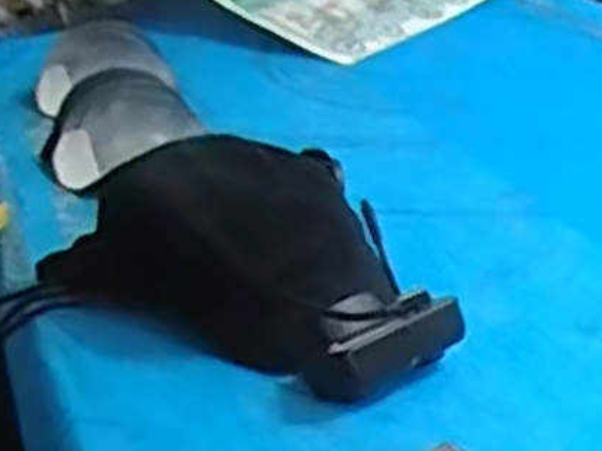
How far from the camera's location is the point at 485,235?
880mm

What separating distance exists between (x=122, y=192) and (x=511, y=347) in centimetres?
31.6

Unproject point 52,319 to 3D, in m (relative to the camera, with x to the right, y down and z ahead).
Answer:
(-0.180, 0.068, 0.822)

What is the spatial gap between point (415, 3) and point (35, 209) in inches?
24.46

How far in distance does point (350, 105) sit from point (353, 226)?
0.49m

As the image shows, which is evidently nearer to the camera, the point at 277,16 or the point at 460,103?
the point at 460,103

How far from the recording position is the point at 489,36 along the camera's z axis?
54.65 inches

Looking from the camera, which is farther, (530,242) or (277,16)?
(277,16)

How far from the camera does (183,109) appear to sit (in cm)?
107.8

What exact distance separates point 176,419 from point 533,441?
8.13 inches

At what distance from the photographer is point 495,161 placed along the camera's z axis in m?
1.05

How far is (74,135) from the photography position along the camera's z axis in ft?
3.49

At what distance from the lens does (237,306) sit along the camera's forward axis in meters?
0.73

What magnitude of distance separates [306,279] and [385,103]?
20.64 inches

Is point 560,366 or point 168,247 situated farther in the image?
point 168,247

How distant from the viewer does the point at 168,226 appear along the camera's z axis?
31.67 inches

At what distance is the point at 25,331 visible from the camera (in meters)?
0.84

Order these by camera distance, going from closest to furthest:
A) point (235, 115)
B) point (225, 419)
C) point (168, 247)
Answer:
1. point (225, 419)
2. point (168, 247)
3. point (235, 115)

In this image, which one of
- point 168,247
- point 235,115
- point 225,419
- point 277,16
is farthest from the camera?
point 277,16

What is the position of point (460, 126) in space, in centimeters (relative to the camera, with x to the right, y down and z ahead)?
(15.7, -9.7, 114.4)

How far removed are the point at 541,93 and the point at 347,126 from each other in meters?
0.21

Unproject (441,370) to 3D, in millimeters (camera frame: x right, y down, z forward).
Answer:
(86, 89, 705)

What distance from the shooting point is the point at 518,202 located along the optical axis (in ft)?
3.13
